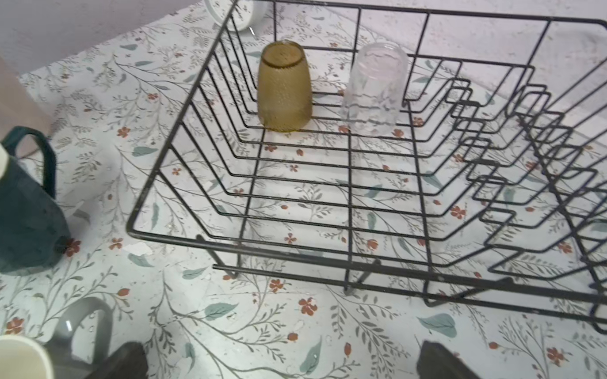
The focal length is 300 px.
<question>Let me know how far beyond the spot at <444, 322> the spot at <59, 134> sits along the viewing direction. Use a full sentence.</question>
<answer>The additional distance from the camera to the spot at <59, 134>, beyond the spot at <444, 322>, is 4.2 inches.</answer>
<question>How distant is the spot at <122, 357> from the spot at <444, 322>? Use a full sentence.</question>
<answer>Measured point to point, the spot at <444, 322> and the spot at <122, 357> are 11.1 inches apart.</answer>
<question>Can you tell how far the spot at <374, 372> is from the camera? Use a full sentence.</question>
<answer>The range from the camera to the spot at <374, 372> is 10.1 inches.</answer>
